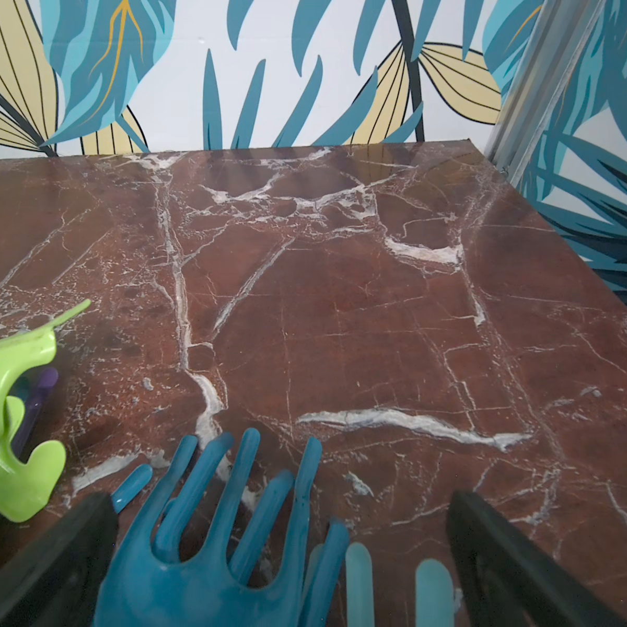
to get to the rake at x=216, y=554, which way does the gripper go and how far on each axis
Answer in cm.
=> left by 2.7, then down by 6.2, then forward by 2.5
to get to the pale aqua tines at x=357, y=566, which way does the gripper go and how far on each axis
Answer in cm.
=> right by 3.4, then down by 7.9, then forward by 3.1
